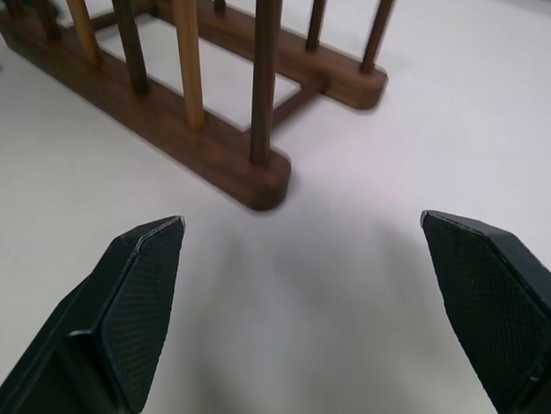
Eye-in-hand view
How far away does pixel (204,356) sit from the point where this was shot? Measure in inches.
4.2 inches
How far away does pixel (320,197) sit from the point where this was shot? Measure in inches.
6.2 inches
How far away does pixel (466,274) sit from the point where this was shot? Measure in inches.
3.2 inches
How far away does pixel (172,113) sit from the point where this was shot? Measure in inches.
6.5 inches
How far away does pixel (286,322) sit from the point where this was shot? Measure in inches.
4.7 inches
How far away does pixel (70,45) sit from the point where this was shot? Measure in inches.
7.6 inches
